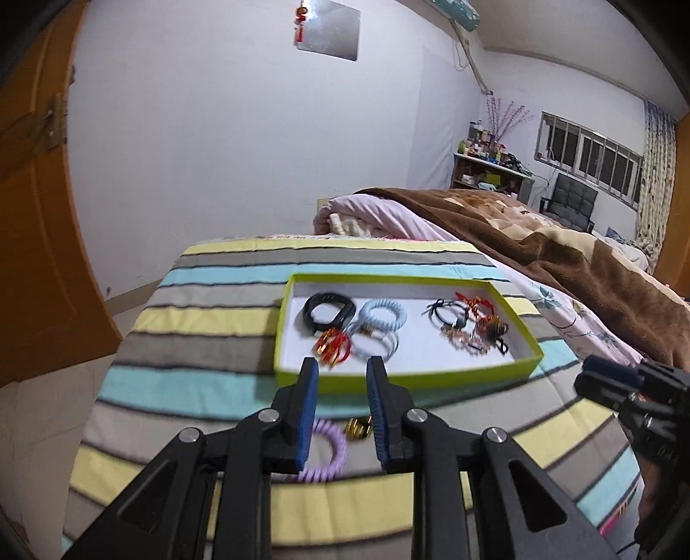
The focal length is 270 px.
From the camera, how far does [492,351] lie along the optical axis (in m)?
0.268

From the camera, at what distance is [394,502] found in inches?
5.52

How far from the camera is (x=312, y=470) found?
158mm

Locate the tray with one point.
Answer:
(401, 379)

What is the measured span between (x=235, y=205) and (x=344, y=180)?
67.4cm

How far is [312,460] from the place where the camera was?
16.6 cm

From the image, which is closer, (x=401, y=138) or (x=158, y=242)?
(x=158, y=242)

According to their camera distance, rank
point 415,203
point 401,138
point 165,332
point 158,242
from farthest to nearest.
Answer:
point 401,138 > point 158,242 > point 415,203 > point 165,332

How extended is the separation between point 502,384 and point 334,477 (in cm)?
19.1

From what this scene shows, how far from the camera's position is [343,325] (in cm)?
27.4

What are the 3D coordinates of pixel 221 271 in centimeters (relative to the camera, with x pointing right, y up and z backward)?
(-17.6, 3.6, -36.3)

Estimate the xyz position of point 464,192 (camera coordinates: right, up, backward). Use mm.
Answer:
(551, 462, -1033)

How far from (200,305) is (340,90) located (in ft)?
4.626

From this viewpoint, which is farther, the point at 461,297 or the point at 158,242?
the point at 158,242

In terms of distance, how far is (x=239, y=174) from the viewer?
3.580ft

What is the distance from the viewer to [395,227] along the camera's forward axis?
0.661 metres

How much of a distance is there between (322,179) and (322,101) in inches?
17.89

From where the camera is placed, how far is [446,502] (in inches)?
1.70
